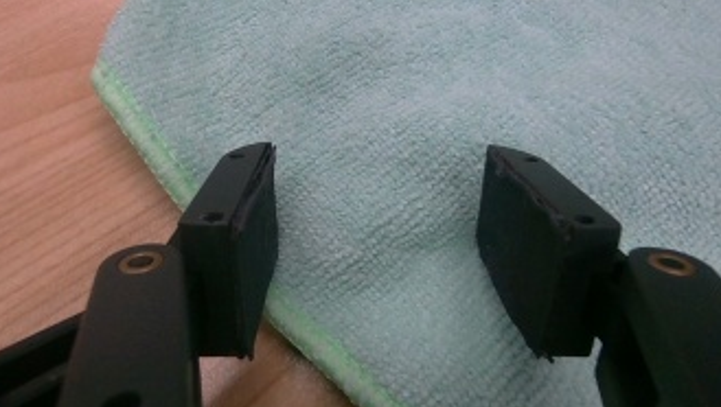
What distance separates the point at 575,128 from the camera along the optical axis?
0.11 m

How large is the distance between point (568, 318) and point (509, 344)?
1.8 centimetres

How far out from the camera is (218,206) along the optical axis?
0.07 meters

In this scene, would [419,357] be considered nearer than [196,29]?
Yes

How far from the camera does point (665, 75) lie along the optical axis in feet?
0.40

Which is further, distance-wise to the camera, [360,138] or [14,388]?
[360,138]

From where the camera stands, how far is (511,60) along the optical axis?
122 mm

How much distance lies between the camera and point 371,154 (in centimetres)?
10.3

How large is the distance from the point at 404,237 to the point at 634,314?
43 mm

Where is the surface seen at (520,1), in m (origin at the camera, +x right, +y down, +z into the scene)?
(0.045, -0.058, 0.134)

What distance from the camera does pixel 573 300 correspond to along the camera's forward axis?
74 mm

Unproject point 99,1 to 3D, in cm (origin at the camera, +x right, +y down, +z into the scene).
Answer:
(-7.6, -5.9, 13.4)

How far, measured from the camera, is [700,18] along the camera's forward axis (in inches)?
5.38

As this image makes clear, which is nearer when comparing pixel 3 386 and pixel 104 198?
pixel 3 386

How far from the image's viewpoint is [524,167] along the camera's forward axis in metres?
0.09

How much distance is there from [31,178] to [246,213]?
0.07m

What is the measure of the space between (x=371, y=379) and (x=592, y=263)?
0.04 meters
